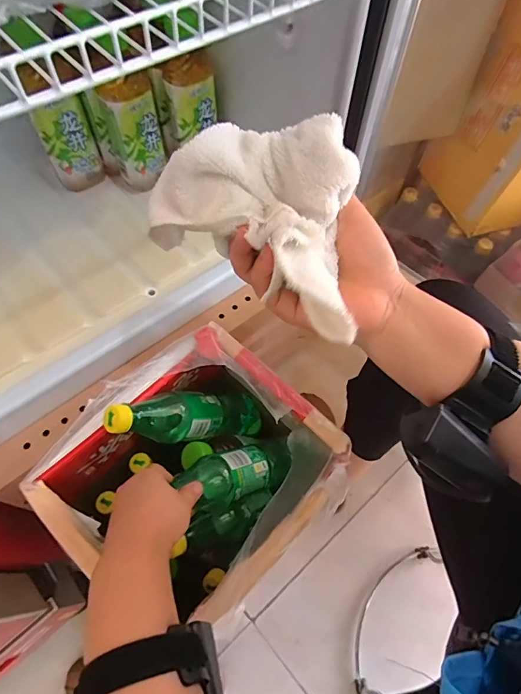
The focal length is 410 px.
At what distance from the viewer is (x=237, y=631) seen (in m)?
0.659

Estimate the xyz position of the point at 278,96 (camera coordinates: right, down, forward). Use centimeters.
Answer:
(2.8, -38.5, 63.9)

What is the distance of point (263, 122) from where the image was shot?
0.681 meters

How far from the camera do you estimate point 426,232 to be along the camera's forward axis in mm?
853

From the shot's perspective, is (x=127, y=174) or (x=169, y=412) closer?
(x=169, y=412)

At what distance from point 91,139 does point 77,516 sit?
525 mm

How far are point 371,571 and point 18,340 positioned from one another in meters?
0.694

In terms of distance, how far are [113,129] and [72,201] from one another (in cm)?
14.0

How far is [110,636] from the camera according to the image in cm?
24.6

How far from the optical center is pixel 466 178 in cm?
72.7

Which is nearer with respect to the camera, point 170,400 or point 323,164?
point 323,164

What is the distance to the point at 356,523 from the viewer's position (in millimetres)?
770

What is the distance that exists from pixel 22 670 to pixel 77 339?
1.928 ft

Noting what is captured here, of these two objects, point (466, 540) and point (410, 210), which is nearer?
point (466, 540)

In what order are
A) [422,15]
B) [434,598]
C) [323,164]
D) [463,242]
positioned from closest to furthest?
[323,164], [422,15], [434,598], [463,242]

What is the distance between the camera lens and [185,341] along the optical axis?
1.621 feet

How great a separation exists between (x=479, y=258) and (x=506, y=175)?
0.548ft

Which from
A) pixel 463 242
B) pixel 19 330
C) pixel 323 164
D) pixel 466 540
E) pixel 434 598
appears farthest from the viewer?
pixel 463 242

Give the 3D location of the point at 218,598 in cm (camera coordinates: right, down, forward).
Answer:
(-3.8, 23.1, 37.1)

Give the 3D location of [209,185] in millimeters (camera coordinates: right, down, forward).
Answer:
(-31, -100, 259)

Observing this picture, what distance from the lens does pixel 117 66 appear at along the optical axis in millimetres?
288

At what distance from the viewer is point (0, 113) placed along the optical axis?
260 mm

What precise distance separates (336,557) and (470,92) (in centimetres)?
88.7
